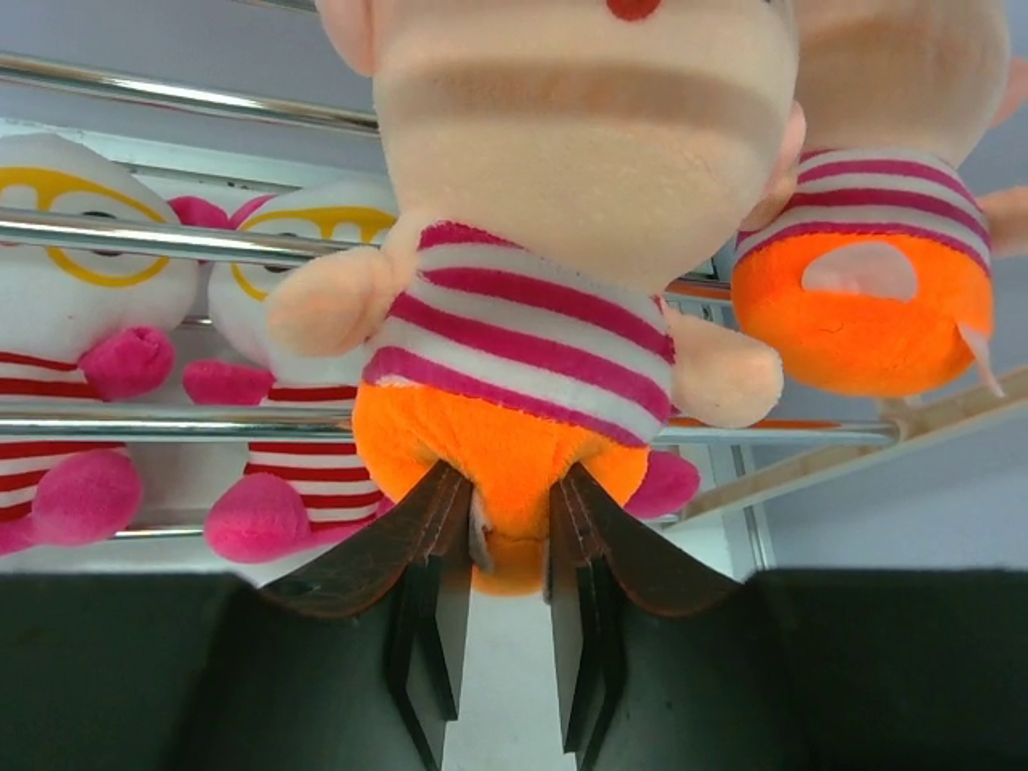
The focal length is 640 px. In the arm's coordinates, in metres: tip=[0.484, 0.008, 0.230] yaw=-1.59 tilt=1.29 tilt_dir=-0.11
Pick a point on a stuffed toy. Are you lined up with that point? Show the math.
Stuffed toy: at (90, 314)
Where the gripper would land if lowered straight down: (498, 463)
Error right in the image ≈ -0.141 m
Error up in the image ≈ 0.091 m
Image right, in the arm's axes = (cos(yaw), sin(yaw)) = (cos(-1.59), sin(-1.59)) = (-0.019, -1.000)
Image up, in the arm's axes = (-sin(yaw), cos(yaw)) = (1.000, -0.019)
Move = error right × image right + error up × image up = -0.141 × (-0.019, -1.000) + 0.091 × (1.000, -0.019) = (0.094, 0.139) m
Goal = tip + move = (0.484, 0.008) + (0.094, 0.139) = (0.578, 0.147) m
Distance to move = √(0.094² + 0.139²) = 0.168 m
Lined up (within 0.02 m)? 0.168 ≥ 0.02, so no
